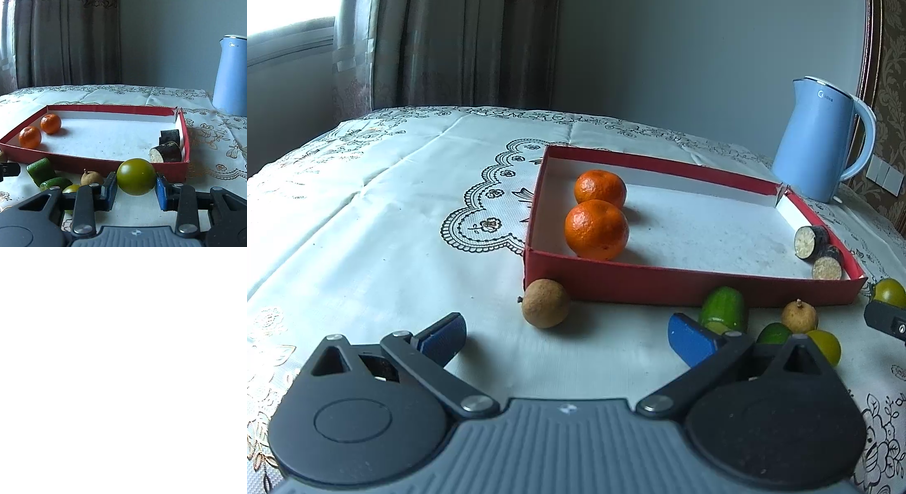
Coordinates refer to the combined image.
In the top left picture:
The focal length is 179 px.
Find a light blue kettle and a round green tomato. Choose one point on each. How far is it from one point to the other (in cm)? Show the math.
Light blue kettle: pixel (243, 77), depth: about 41.1 cm
Round green tomato: pixel (136, 176), depth: about 12.4 cm
Offset in the image plane: about 34.6 cm
Depth offset = 41.1 - 12.4 = 28.7 cm
Total distance = sqrt(offset in the image plane^2 + depth offset^2) = sqrt(34.6^2 + 28.7^2) = 45.0 cm
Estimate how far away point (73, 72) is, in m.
1.049
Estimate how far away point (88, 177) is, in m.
0.201
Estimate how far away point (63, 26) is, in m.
0.869
